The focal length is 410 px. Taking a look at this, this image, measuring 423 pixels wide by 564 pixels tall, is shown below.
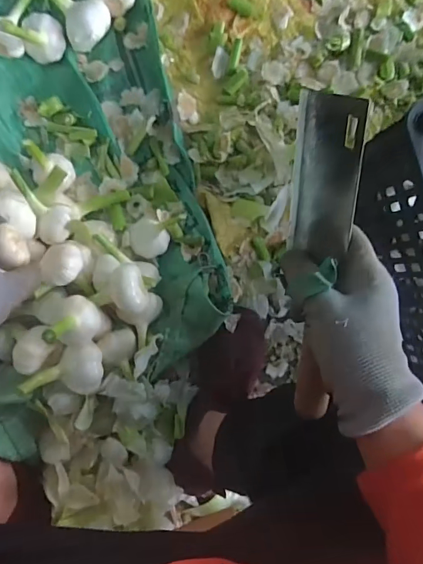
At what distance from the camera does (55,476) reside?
47.3 cm

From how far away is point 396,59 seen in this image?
0.635 metres

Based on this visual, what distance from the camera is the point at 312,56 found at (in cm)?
62.1

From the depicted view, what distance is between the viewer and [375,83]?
2.040 feet

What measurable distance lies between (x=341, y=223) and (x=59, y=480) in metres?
0.415

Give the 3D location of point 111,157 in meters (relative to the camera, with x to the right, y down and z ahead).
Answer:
(-0.137, -0.171, 0.568)

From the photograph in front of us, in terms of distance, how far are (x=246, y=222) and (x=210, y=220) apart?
0.052 m

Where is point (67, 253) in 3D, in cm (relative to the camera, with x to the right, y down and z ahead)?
(-16.2, -3.2, 46.8)

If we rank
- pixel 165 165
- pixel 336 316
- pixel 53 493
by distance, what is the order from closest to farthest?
pixel 336 316 → pixel 53 493 → pixel 165 165

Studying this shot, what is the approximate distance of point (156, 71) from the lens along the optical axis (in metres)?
0.574

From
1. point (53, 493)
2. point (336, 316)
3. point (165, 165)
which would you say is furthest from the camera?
point (165, 165)

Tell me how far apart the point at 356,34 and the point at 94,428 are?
665 millimetres

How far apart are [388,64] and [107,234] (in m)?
0.487

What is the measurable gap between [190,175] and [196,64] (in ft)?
0.580

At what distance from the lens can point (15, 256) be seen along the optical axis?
383 millimetres

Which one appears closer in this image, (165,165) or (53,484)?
(53,484)

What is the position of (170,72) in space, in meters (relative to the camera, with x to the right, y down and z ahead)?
(-0.059, -0.300, 0.594)

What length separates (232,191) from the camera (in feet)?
1.873

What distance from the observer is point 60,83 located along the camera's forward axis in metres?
0.586

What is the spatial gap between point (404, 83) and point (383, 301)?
50.8 cm

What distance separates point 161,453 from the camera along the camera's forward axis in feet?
1.653

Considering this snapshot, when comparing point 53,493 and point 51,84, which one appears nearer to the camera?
point 53,493

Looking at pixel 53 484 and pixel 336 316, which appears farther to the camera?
pixel 53 484
